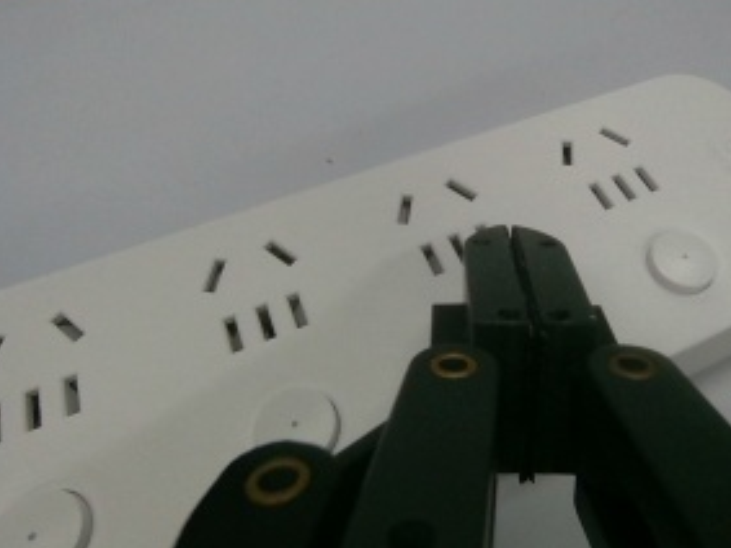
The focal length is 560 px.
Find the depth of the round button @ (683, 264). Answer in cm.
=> 11.8 cm
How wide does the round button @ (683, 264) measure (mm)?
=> 14 mm
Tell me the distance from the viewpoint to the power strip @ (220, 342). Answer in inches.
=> 4.2 in
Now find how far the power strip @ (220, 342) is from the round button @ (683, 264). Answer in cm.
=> 9.5 cm
